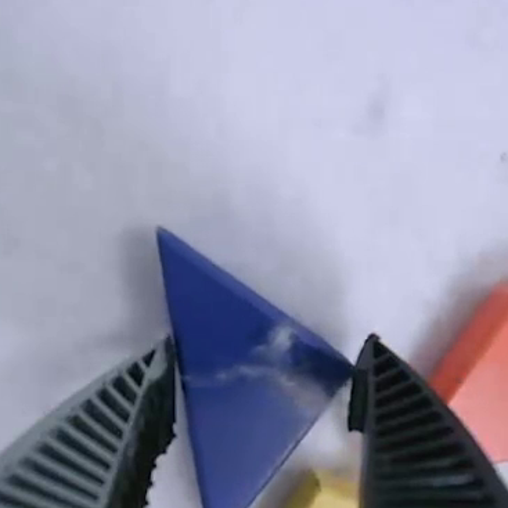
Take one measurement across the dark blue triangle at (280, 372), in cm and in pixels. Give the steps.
Physical size: about 3.1 cm
Edge pixels: (183, 389), (347, 361)
Size in pixels = sqrt((347 - 183)^2 + (389 - 361)^2) = 166 px
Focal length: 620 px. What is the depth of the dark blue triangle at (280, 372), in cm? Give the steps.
Distance from the camera = focal length * physical size / size in pixels = 620 * 3.1 / 166 = 11.6 cm
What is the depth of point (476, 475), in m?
0.09
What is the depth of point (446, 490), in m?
0.09
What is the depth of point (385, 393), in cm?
10.4
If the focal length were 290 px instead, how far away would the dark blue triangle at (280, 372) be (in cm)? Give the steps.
Distance from the camera = focal length * physical size / size in pixels = 290 * 3.1 / 166 = 5.4 cm
